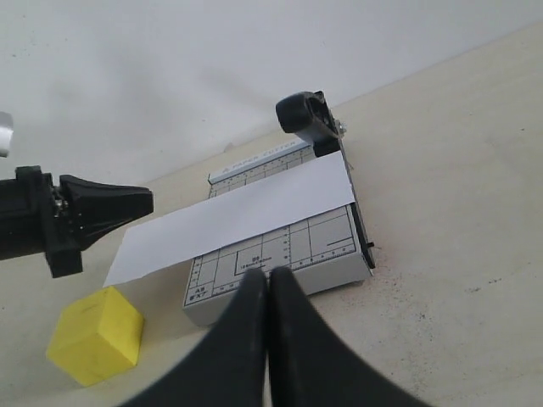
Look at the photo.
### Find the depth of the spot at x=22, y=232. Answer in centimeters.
32.6

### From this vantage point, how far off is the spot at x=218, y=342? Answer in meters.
0.078

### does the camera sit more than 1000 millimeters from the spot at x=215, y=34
no

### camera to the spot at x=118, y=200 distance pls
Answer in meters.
0.361

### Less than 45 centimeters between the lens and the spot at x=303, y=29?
no

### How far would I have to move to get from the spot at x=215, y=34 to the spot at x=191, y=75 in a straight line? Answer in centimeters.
7.6

